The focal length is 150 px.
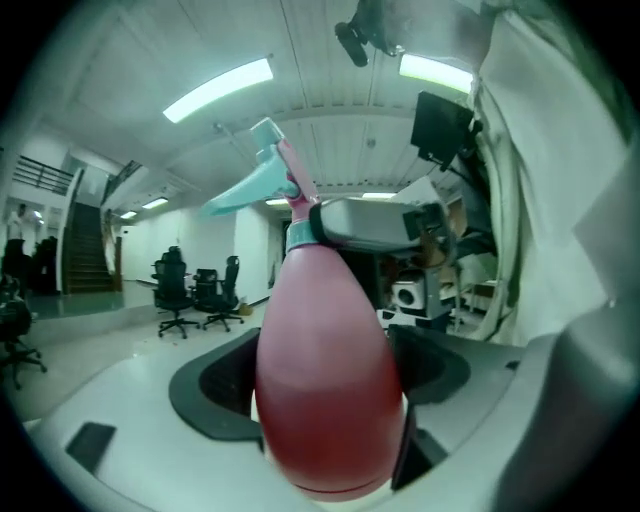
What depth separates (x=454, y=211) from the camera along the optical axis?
8.995 ft

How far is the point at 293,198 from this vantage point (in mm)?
104

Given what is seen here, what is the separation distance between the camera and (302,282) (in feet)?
0.226

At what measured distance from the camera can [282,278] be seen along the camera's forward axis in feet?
0.248

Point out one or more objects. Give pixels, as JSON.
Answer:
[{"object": "bottle", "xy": [325, 331]}]
